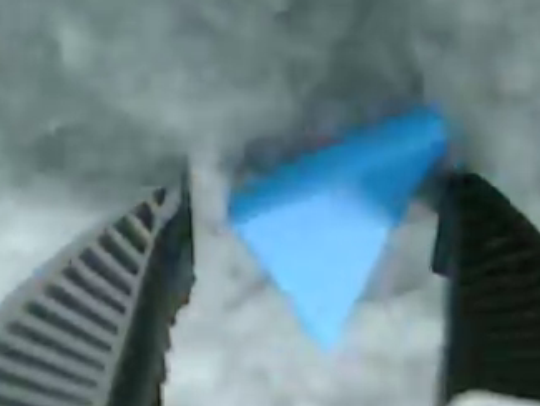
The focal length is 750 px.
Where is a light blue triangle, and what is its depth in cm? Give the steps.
Location: (329, 228)
Edge pixels: (270, 277), (445, 147)
Size in the image = √((445 - 270)² + (277 - 147)²) = 218 px
Actual size ≈ 3.5 cm
Distance from the camera = focal length × actual size / size in the image = 750 × 3.5 / 218 = 12.0 cm
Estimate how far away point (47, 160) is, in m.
0.119
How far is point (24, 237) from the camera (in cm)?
12.6
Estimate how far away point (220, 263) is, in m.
0.132
